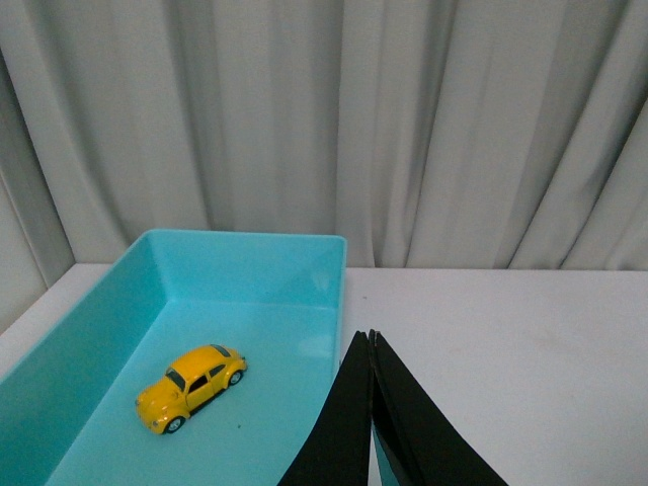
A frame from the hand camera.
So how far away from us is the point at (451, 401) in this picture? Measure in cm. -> 40.3
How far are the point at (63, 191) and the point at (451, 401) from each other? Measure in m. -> 0.546
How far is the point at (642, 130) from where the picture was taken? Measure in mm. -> 473
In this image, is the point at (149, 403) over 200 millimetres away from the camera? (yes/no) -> yes
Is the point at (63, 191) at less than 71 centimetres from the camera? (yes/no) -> yes
